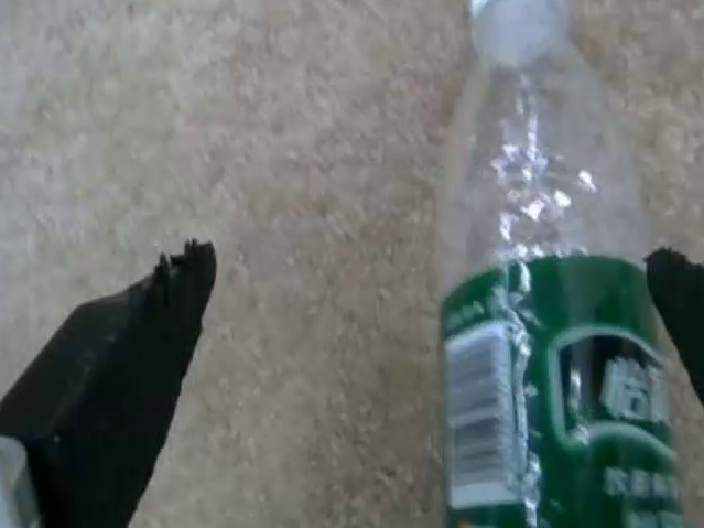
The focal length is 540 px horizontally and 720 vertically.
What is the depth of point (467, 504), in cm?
11.9
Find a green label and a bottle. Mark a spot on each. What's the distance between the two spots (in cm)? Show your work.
Green label: pixel (562, 482), depth ~ 11.0 cm
Bottle: pixel (565, 518), depth ~ 10.8 cm
Gap across the image ~ 0.5 cm
Depth gap = 11.0 - 10.8 = 0.2 cm
Total distance = sqrt(gap across the image**2 + depth gap**2) = sqrt(0.5**2 + 0.2**2) = 0.5 cm
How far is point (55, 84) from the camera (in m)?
0.216
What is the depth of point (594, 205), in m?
0.137
